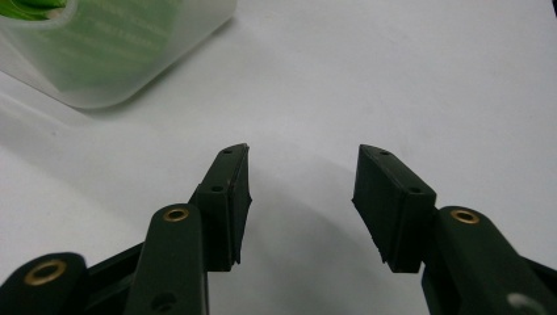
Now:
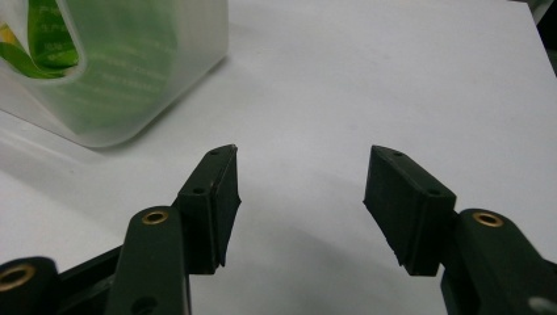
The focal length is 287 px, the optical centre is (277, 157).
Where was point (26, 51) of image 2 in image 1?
out of view
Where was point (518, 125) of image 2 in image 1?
[535, 123]
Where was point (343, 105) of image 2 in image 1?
[358, 85]
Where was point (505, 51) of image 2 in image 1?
[525, 43]
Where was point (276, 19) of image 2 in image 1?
out of view
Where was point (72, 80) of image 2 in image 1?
[58, 25]
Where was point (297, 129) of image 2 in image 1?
[309, 107]
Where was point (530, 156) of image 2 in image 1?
[545, 158]
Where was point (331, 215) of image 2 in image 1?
[343, 205]
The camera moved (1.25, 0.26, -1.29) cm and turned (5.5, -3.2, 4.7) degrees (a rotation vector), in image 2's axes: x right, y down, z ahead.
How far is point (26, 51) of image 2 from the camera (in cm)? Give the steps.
Match in image 1: out of view, so can't triangulate
Depth ≈ 11.2 cm
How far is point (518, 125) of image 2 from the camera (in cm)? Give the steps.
Match in image 1: (535, 123)
Lens distortion: small
Corrected for the turn = (535, 123) rotated by (-5.5, 3.2, -4.7) degrees = (560, 127)
Shift in x = 560 − 518 = 42 px
Pixels from centre = 560 − 277 = 283 px
Depth = (focal length × move right − pixels from centre × move ahead) / shift = (287 × 1.25 − 283 × (-1.29)) / 42 = (358.75 − (-365.07)) / 42 = 723.82 / 42 = 17.2 cm
